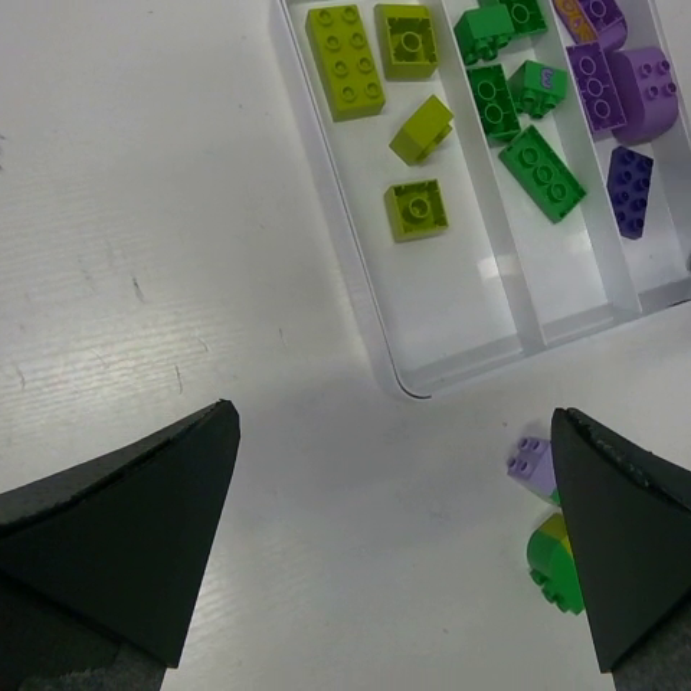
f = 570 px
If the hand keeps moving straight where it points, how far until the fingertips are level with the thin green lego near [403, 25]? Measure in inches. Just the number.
12.2
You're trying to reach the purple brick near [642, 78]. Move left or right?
right
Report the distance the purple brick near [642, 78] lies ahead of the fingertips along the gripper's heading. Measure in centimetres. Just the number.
31.8
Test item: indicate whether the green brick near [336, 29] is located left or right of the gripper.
left
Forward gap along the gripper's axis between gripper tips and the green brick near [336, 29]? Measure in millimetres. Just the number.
292
